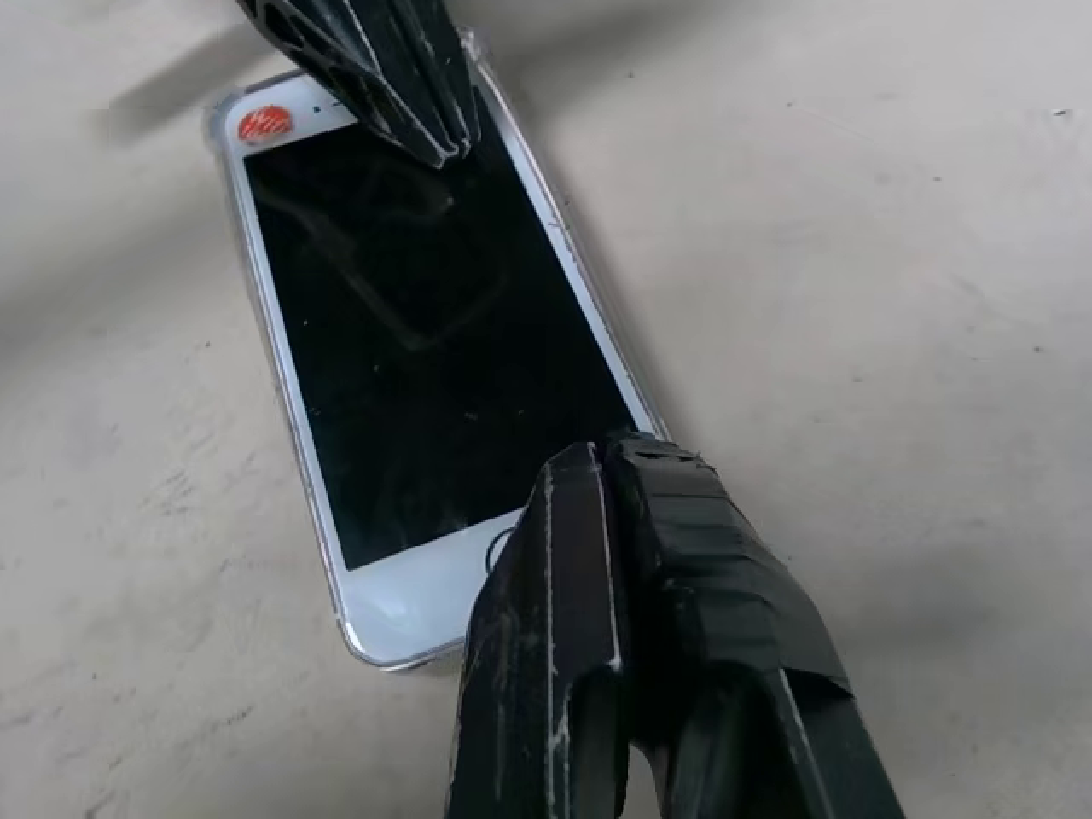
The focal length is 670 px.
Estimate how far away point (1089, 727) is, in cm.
9.5
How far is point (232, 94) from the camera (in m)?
0.14
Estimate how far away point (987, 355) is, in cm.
11.4
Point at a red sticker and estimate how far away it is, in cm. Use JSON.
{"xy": [265, 125], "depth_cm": 13.5}
